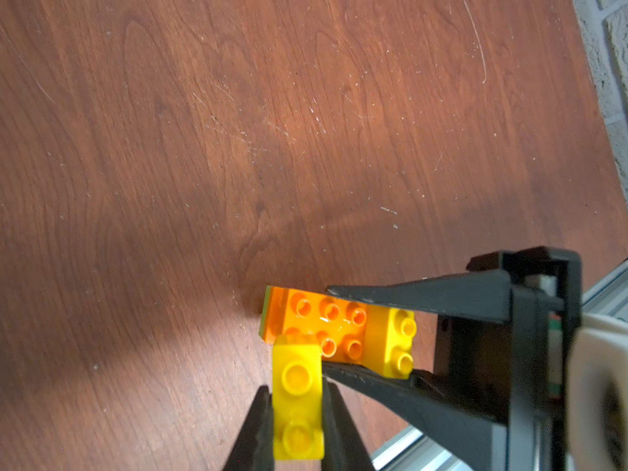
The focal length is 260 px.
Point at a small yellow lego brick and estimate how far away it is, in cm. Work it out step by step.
Location: (297, 360)
Edges: (272, 397), (322, 396)
Size in the image = sqrt((322 - 272)^2 + (397 - 396)^2) = 50 px
Real size ≈ 1.5 cm
Distance = focal length * real size / size in the image = 260 * 1.5 / 50 = 7.8 cm
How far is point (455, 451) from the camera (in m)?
0.10
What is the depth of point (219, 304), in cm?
18.4
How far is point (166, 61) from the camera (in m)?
0.19
